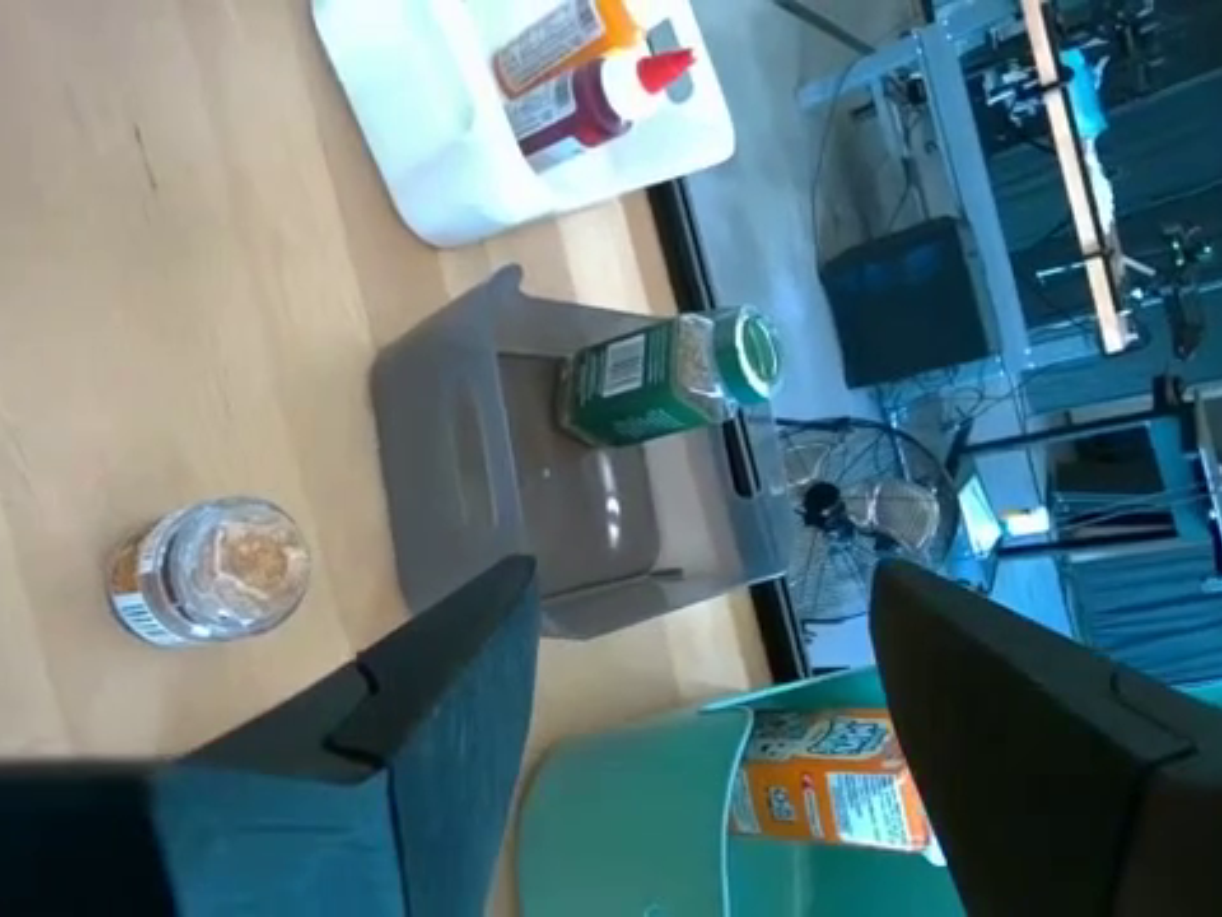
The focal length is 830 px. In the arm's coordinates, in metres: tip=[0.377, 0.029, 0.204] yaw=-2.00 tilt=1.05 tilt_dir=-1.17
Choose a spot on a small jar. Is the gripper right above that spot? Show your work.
Small jar: at (210, 574)
Spot straight below the gripper: (102, 674)
Offset right in the image ≈ 0.004 m
Offset up in the image ≈ 0.024 m
Image right, in the arm's axes = (cos(yaw), sin(yaw)) = (cos(-2.00), sin(-2.00)) = (-0.416, -0.909)
Image up, in the arm's axes = (-sin(yaw), cos(yaw)) = (0.909, -0.416)
Move = offset right × image right + offset up × image up = 0.004 × (-0.416, -0.909) + 0.024 × (0.909, -0.416) = (0.020, -0.014) m
New position = tip + move = (0.377, 0.029) + (0.020, -0.014) = (0.397, 0.015) m
Length of the move = √(0.020² + (-0.014)²) = 0.024 m
Lined up (within 0.02 m)? 0.024 ≥ 0.02, so no
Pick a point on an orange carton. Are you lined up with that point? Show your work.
Orange carton: at (826, 790)
Spot straight below the gripper: (102, 674)
Offset right in the image ≈ 0.306 m
Offset up in the image ≈ -0.040 m
Image right, in the arm's axes = (cos(yaw), sin(yaw)) = (cos(-2.00), sin(-2.00)) = (-0.416, -0.909)
Image up, in the arm's axes = (-sin(yaw), cos(yaw)) = (0.909, -0.416)
Move = offset right × image right + offset up × image up = 0.306 × (-0.416, -0.909) + (-0.040) × (0.909, -0.416) = (-0.164, -0.262) m
New position = tip + move = (0.377, 0.029) + (-0.164, -0.262) = (0.213, -0.233) m
Length of the move = √((-0.164)² + (-0.262)²) = 0.309 m
Lined up (within 0.02 m)? 0.309 ≥ 0.02, so no
